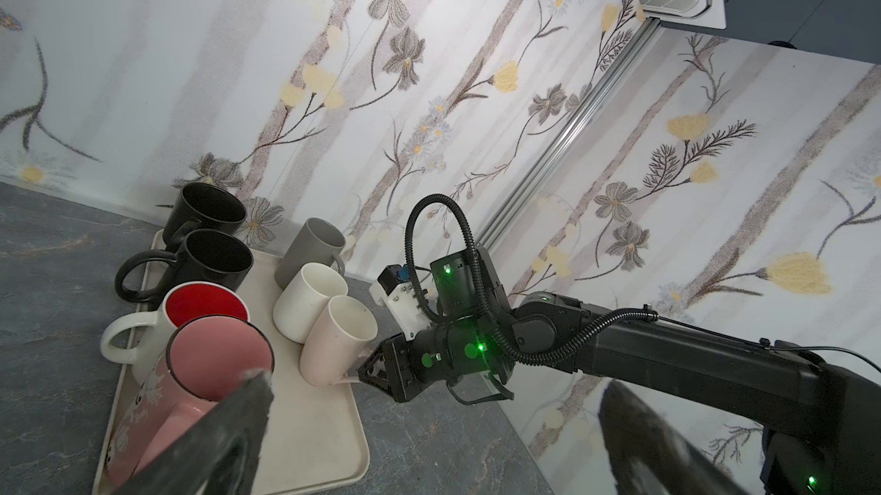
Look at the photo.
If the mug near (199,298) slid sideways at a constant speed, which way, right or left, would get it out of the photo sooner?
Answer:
left
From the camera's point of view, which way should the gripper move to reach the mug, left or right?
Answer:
left
